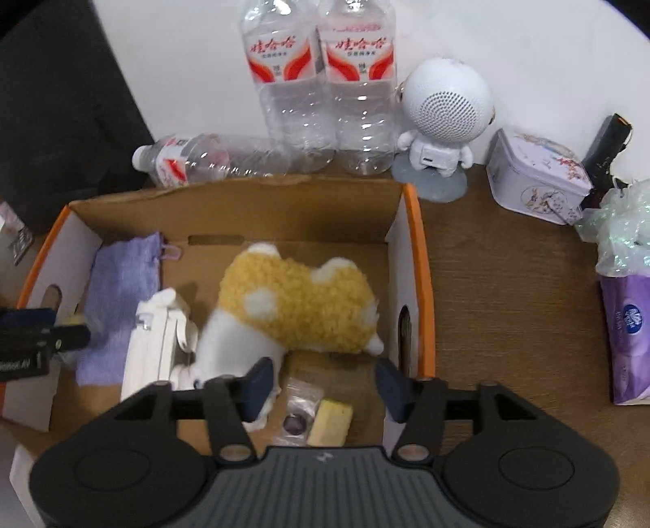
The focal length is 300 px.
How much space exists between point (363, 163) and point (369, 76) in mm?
109

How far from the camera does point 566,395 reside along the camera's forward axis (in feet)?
0.591

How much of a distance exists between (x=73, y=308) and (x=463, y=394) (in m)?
0.340

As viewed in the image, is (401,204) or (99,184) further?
(99,184)

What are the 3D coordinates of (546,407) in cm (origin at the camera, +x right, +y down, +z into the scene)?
(17.3, 9.1, 18.0)

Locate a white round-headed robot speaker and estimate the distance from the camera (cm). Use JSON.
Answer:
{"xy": [443, 122], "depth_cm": 20.4}

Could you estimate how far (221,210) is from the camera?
22.7 cm

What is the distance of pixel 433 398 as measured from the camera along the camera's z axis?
8.0cm

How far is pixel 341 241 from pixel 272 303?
4.07 inches

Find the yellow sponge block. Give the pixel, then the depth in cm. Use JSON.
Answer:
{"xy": [330, 423], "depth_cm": 17.6}

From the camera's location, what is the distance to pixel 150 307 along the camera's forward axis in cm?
19.8

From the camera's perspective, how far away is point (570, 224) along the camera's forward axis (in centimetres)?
24.9

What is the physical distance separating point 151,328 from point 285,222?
0.435ft

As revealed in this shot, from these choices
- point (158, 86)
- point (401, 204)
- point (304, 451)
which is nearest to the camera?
point (304, 451)

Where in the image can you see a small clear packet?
[303, 400]

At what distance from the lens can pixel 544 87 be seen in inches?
7.66

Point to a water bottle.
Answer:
[195,163]

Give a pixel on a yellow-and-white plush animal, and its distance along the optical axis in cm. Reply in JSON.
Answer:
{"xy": [301, 309], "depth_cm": 17.1}

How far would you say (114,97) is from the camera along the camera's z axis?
223 mm

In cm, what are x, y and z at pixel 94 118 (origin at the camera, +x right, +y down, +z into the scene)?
(-24.7, -18.4, 20.7)

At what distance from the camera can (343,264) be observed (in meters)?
0.182

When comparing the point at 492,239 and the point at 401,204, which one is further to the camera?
the point at 492,239
